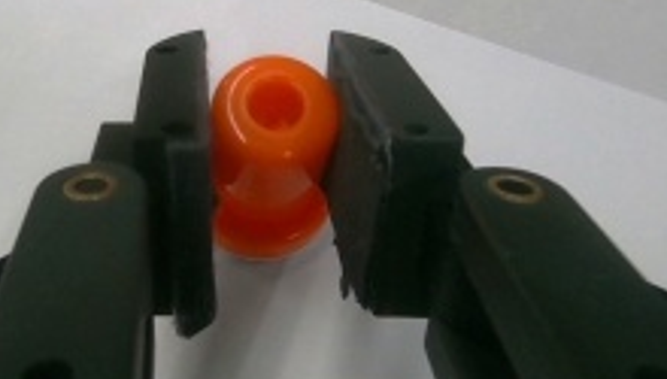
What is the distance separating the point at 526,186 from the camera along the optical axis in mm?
80

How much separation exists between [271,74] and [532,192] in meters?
0.039

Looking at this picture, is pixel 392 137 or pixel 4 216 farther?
pixel 4 216

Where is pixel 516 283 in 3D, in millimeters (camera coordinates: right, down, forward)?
(16, 9, 65)

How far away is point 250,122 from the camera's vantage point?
9.3 cm

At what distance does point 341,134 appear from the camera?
96mm

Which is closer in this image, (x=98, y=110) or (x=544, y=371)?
(x=544, y=371)

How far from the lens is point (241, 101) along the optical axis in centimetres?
9.3

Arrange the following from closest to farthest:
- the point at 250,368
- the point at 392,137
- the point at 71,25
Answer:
the point at 392,137 < the point at 250,368 < the point at 71,25

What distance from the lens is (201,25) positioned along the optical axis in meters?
0.132

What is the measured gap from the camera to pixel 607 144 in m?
0.134

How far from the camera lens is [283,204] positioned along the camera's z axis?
3.97 inches

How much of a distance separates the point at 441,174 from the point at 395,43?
6.2 centimetres

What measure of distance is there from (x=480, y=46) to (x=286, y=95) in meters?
0.059

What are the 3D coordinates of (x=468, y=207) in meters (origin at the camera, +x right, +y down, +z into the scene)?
(0.014, 0.002, 0.075)

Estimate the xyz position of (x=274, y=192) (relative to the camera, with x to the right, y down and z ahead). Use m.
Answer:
(-0.009, 0.000, 0.098)

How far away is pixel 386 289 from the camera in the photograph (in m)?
0.088

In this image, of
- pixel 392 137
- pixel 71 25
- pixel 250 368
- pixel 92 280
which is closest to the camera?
pixel 92 280

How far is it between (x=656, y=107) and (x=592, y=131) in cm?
1.5

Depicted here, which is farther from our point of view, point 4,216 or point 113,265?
point 4,216

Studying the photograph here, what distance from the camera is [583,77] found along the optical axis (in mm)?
140

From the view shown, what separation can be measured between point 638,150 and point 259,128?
0.257ft
